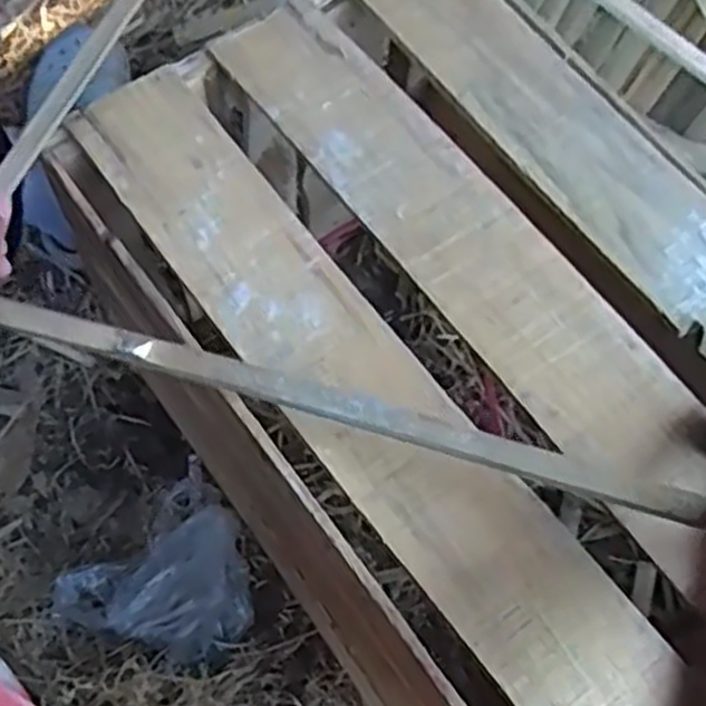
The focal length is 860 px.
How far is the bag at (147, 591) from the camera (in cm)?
77.4
